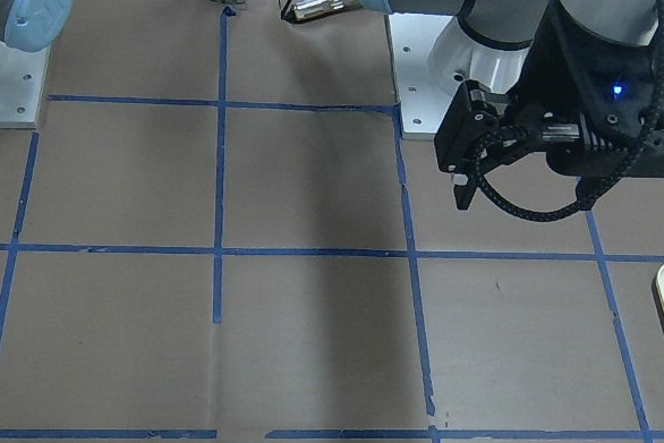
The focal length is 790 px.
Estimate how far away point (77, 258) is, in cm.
95.4
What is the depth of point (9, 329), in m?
0.905
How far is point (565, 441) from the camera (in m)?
0.867
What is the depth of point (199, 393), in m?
0.873
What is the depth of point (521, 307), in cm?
95.1
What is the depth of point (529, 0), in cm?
96.3
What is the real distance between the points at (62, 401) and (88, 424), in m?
0.040
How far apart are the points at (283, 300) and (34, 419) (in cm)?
31.3
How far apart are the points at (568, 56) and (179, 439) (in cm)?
56.3
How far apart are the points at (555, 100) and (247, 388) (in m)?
0.505
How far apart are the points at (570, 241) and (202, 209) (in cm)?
46.8
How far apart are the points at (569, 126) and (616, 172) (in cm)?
3.4
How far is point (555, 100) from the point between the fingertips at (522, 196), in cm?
12.5
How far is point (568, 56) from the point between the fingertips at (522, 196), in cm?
15.7
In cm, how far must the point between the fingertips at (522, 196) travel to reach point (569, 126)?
17.2
